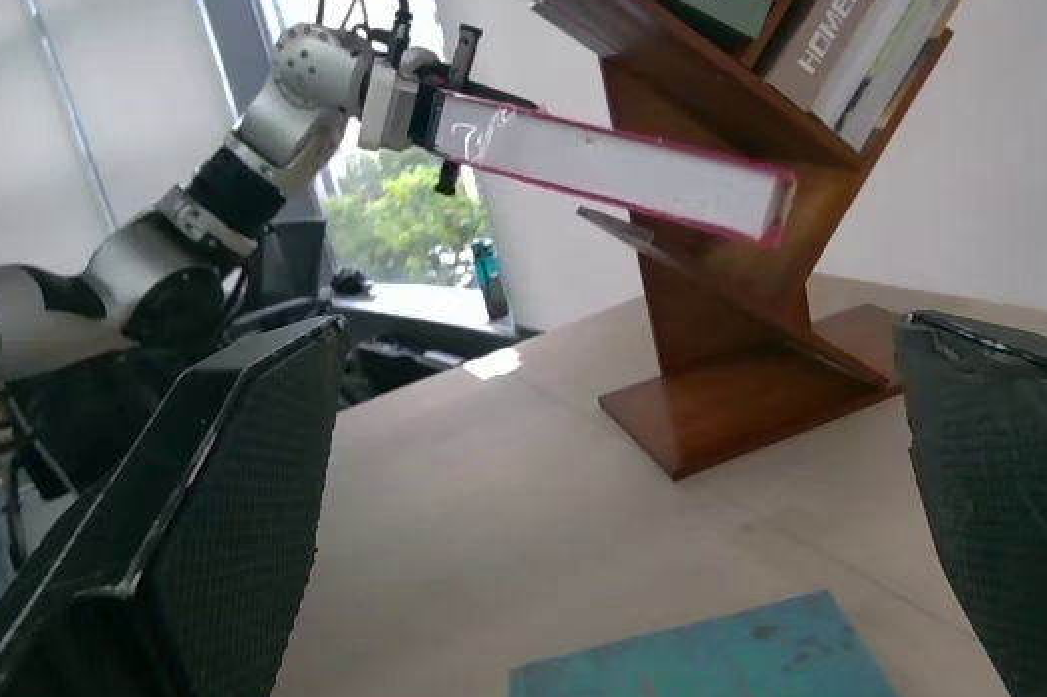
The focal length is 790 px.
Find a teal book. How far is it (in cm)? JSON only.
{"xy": [785, 666], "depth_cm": 34.1}
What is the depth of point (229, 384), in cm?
7.3
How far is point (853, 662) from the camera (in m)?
0.333
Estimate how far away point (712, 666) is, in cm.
35.0
